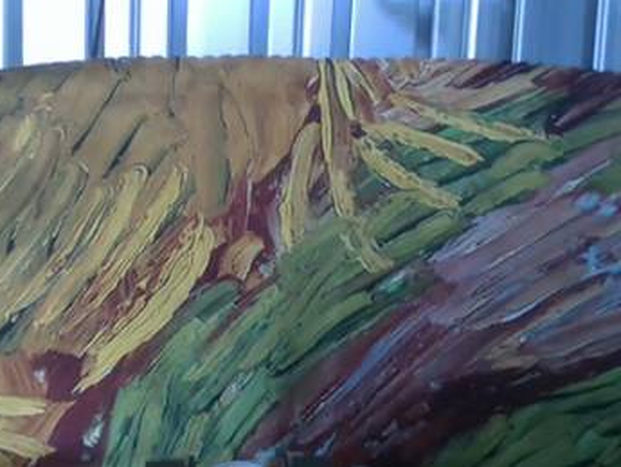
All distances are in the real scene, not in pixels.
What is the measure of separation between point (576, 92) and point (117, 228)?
0.236m

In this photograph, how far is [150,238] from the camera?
406 millimetres

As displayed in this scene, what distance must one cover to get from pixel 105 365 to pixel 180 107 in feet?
0.449

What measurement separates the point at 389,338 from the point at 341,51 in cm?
14.6

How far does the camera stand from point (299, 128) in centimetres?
40.5

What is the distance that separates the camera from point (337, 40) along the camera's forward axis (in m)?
0.401

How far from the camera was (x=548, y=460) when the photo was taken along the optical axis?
16.76 inches

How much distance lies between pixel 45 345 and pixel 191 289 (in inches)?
3.16

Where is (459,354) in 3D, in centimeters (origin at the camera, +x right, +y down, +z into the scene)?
(7.6, 6.2, 42.0)

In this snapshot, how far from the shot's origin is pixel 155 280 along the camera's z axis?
0.409 metres

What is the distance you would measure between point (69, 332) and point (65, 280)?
27mm

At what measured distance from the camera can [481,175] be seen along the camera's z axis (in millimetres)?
411

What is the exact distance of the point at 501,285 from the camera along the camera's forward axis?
0.417 meters

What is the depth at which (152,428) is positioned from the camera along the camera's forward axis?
1.362 feet

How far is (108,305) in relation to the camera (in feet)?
1.339

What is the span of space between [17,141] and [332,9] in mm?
167

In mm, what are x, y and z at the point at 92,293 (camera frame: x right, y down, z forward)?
(-111, 30, 407)

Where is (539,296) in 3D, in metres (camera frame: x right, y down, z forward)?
(0.115, 0.032, 0.419)
